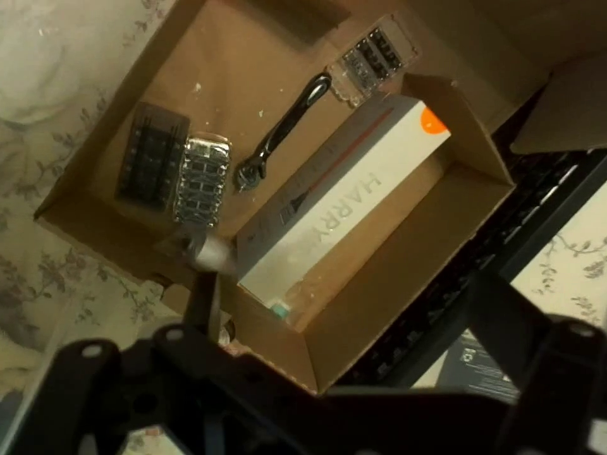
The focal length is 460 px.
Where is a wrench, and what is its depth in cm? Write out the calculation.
Pixel: (288, 126)
Edges: (236, 189), (331, 76)
Span in the image = √((331 - 236)² + (189 - 76)²) = 148 px
Physical span ≈ 13.3 cm
Depth = focal length × physical span / span in the image = 460 × 13.3 / 148 = 41.3 cm
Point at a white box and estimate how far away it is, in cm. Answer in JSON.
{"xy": [335, 215], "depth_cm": 34.7}
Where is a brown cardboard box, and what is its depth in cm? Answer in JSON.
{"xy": [377, 296], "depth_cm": 43.4}
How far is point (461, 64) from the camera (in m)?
0.418
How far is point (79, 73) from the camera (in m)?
0.401
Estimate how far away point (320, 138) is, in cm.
43.9
